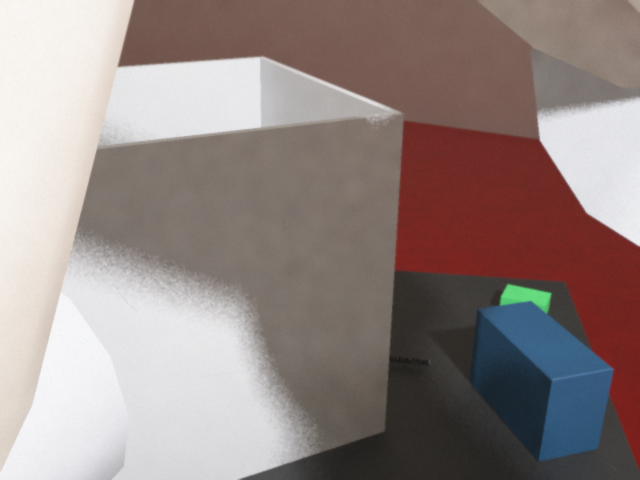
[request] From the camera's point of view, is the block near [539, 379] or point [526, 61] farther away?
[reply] Point [526, 61].
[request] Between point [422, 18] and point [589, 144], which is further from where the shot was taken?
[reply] Point [422, 18].
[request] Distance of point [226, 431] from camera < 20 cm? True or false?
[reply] False.
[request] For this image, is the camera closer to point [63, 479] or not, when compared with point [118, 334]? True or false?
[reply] True.
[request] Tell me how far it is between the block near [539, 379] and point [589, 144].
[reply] 29.8 cm.
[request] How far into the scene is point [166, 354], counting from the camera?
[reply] 40.5 cm.
